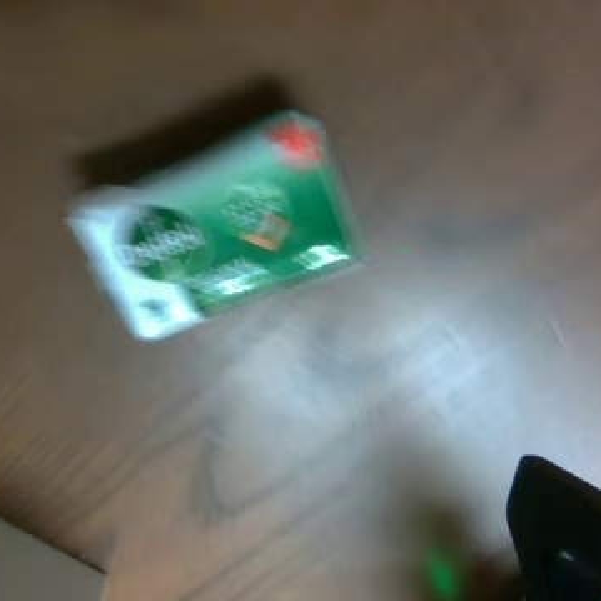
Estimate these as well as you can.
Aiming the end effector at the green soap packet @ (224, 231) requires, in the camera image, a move up.
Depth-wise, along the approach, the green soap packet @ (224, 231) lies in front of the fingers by 10.4 centimetres.
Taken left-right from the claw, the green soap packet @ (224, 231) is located 0.6 centimetres left.
